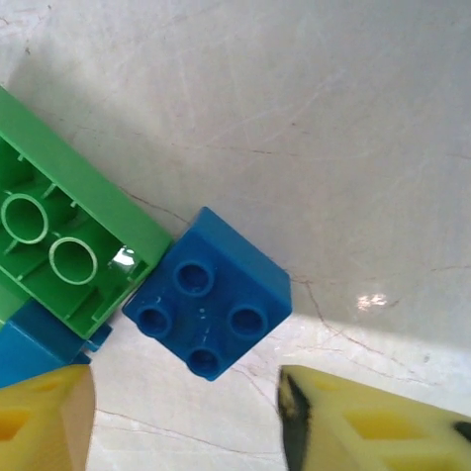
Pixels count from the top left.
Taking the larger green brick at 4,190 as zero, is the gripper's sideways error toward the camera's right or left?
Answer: right
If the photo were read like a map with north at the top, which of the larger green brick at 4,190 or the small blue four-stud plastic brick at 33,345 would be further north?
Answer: the larger green brick
